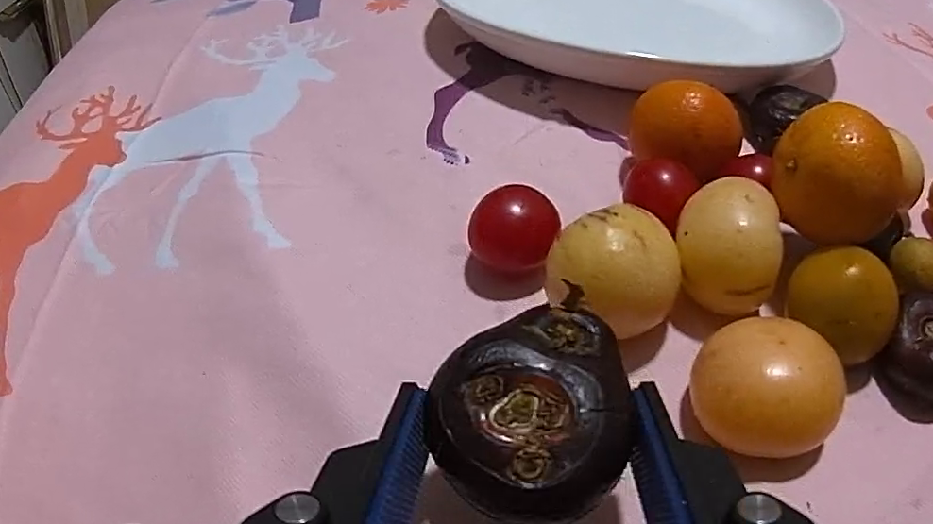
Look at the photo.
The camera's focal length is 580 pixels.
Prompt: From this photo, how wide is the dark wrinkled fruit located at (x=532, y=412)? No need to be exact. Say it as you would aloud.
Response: forty-one millimetres

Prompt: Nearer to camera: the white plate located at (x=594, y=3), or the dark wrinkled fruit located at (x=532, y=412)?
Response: the dark wrinkled fruit

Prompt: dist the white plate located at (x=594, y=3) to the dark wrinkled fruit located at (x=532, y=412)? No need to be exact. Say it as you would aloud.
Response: three hundred twenty-six millimetres

